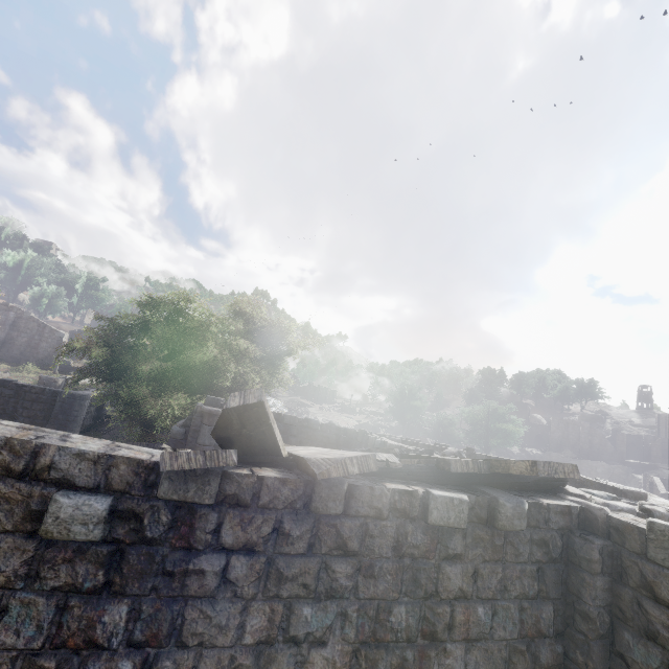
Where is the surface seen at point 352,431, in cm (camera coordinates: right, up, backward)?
(72, -379, -1312)

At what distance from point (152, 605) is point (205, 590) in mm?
459

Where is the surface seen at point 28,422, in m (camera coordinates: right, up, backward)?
(-18.21, -5.26, -19.92)

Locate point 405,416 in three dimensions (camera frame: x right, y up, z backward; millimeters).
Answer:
(15728, -18291, -74562)

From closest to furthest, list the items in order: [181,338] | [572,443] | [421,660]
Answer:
[421,660] < [181,338] < [572,443]

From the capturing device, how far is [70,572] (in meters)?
2.92

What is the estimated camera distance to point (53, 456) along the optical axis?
2990 millimetres

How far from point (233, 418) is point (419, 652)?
3364mm

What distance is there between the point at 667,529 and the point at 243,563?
15.9ft

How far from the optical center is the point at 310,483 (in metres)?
3.69

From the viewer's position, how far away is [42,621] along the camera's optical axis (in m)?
2.81

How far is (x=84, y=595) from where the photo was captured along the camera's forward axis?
293cm

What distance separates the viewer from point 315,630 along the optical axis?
3.47 m

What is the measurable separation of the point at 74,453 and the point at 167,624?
180cm

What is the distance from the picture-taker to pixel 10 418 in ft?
64.7

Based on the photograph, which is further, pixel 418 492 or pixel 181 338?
pixel 181 338

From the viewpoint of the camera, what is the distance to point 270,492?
3545mm

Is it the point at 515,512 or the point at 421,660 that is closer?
the point at 421,660

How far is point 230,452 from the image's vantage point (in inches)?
124

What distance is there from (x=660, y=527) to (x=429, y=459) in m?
2.70

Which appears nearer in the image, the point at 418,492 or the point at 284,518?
the point at 284,518

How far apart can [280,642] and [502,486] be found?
3610 mm

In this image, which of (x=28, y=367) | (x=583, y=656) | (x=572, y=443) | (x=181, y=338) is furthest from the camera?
(x=572, y=443)
